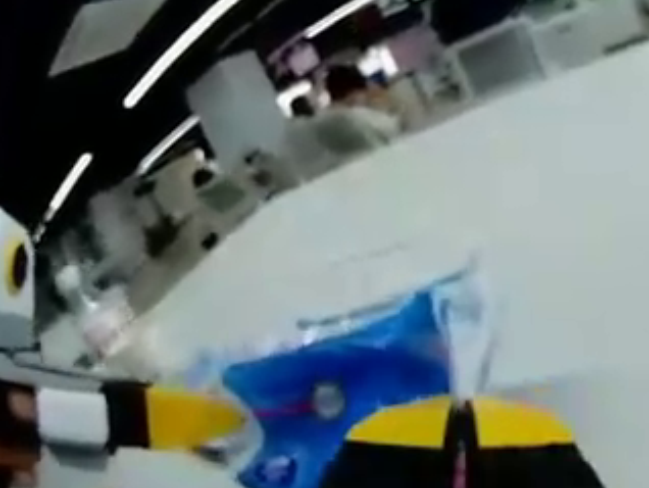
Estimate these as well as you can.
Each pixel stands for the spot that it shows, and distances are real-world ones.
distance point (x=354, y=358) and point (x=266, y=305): 36.4 centimeters.
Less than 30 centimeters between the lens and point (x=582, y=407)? Yep.
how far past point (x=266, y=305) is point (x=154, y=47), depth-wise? 389.5 centimeters.
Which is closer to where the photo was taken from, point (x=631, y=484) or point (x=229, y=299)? Point (x=631, y=484).
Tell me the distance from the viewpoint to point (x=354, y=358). 17.0 centimeters.
